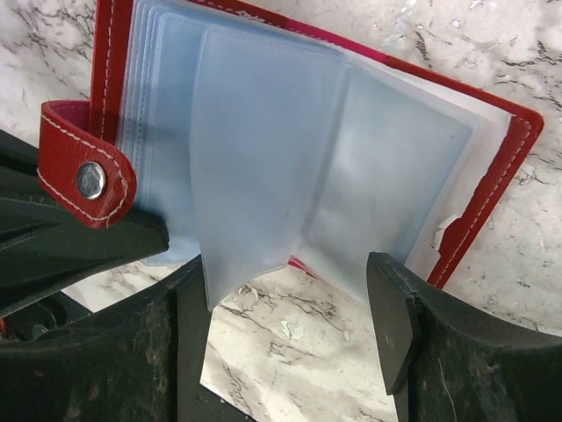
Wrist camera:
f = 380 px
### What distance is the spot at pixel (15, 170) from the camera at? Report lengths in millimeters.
Approx. 125mm.

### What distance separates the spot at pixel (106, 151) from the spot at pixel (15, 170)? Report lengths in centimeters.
Approx. 4.9cm.

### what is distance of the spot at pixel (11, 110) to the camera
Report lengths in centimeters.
Approx. 25.4cm.

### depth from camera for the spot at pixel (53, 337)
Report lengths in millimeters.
Approx. 75mm.

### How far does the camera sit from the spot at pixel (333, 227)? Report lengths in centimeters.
Approx. 16.0cm.

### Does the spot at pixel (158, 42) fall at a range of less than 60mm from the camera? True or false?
False.

